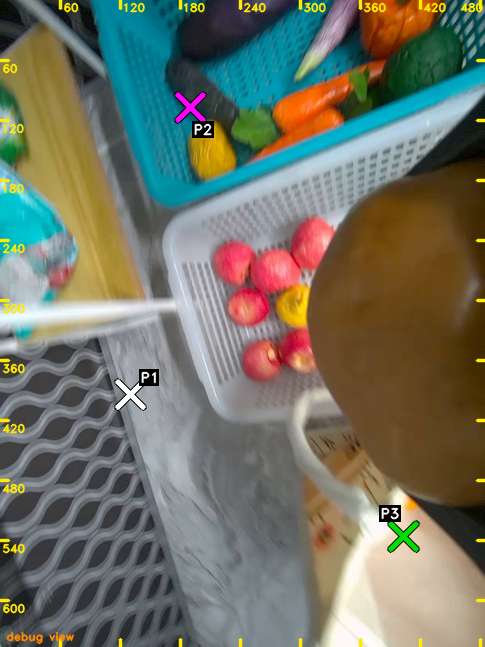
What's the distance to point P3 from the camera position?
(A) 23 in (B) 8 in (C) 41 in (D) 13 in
(D)
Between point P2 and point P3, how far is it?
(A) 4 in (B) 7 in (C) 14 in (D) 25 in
(D)
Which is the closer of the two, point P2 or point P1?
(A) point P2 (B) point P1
(A)
